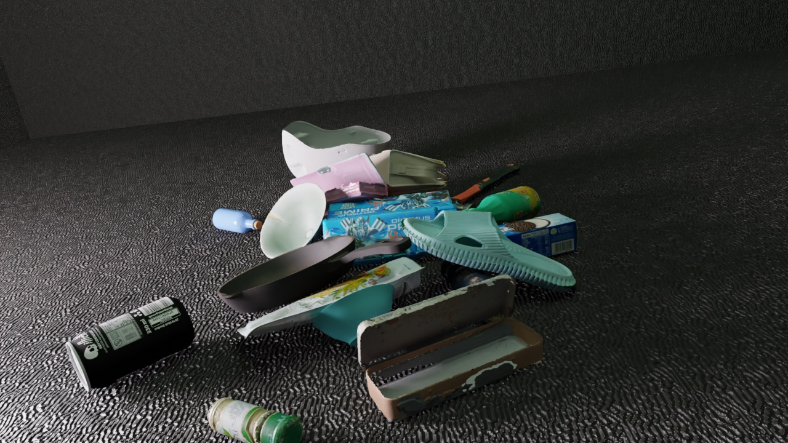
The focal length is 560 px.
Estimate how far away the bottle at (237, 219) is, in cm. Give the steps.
Opposite edges: (212, 216), (262, 226)
Physical size ≈ 11.2 cm
Size in the image = √((262 − 212)² + (226 − 216)²) = 51 px
Distance = focal length × physical size ÷ size in the image = 560 × 11.2 ÷ 51 = 123.0 cm
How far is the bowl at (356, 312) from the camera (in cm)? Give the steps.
Opposite edges: (333, 338), (388, 284)
Physical size ≈ 10.4 cm
Size in the image = √((388 − 333)² + (338 − 284)²) = 77 px
Distance = focal length × physical size ÷ size in the image = 560 × 10.4 ÷ 77 = 75.6 cm
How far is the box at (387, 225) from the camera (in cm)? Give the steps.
Opposite edges: (321, 225), (456, 208)
Physical size ≈ 25.0 cm
Size in the image = √((456 − 321)² + (225 − 208)²) = 136 px
Distance = focal length × physical size ÷ size in the image = 560 × 25.0 ÷ 136 = 102.9 cm
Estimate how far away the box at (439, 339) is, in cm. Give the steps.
Opposite edges: (371, 399), (536, 332)
Physical size ≈ 21.2 cm
Size in the image = √((536 − 371)² + (399 − 332)²) = 178 px
Distance = focal length × physical size ÷ size in the image = 560 × 21.2 ÷ 178 = 66.7 cm
